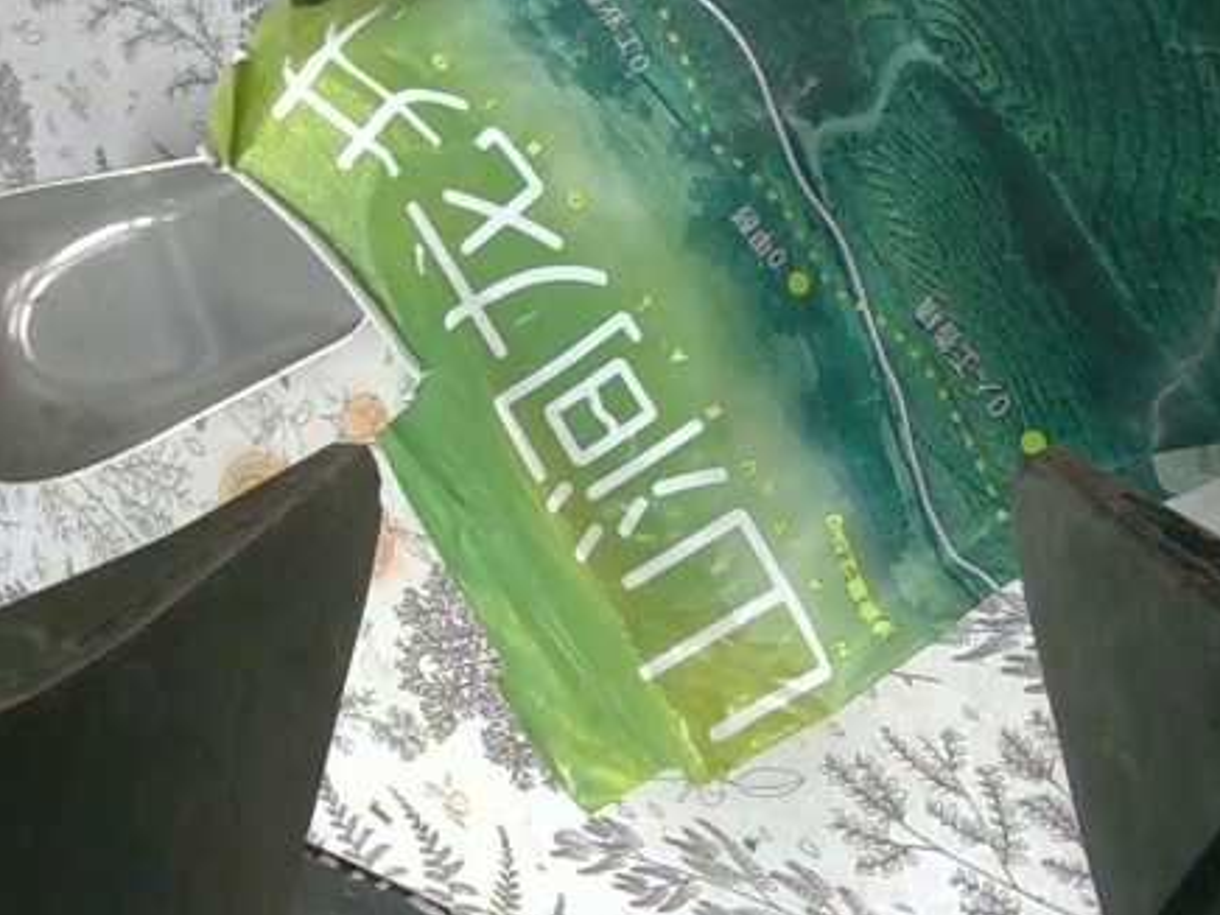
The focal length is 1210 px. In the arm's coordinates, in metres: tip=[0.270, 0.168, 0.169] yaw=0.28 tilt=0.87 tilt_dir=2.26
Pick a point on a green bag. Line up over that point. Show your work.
Green bag: pixel (963, 79)
Going straight down, the gripper lands at: (901, 380)
Gap right in the image ≈ 0.013 m
Gap up in the image ≈ 0.055 m
Image right, in the arm's axes = (cos(yaw), sin(yaw)) = (cos(0.28), sin(0.28)) = (0.961, 0.276)
Image up, in the arm's axes = (-sin(yaw), cos(yaw)) = (-0.276, 0.961)
Move = gap right * image right + gap up * image up = 0.013 * (0.961, 0.276) + 0.055 * (-0.276, 0.961) = (-0.003, 0.056) m
New position = tip + move = (0.270, 0.168) + (-0.003, 0.056) = (0.267, 0.224) m
Length of the move = sqrt((-0.003)^2 + 0.056^2) = 0.056 m
Lined up to begin with (within 0.02 m)? 0.056 >= 0.02, so no
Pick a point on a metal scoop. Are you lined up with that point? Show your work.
Metal scoop: pixel (107, 298)
Going straight down, the gripper lands at: (901, 380)
Gap right in the image ≈ -0.248 m
Gap up in the image ≈ 0.008 m
Image right, in the arm's axes = (cos(yaw), sin(yaw)) = (cos(0.28), sin(0.28)) = (0.961, 0.276)
Image up, in the arm's axes = (-sin(yaw), cos(yaw)) = (-0.276, 0.961)
Move = gap right * image right + gap up * image up = -0.248 * (0.961, 0.276) + 0.008 * (-0.276, 0.961) = (-0.241, -0.061) m
New position = tip + move = (0.270, 0.168) + (-0.241, -0.061) = (0.029, 0.107) m
Length of the move = sqrt((-0.241)^2 + (-0.061)^2) = 0.249 m
Lined up (within 0.02 m)? 0.249 >= 0.02, so no
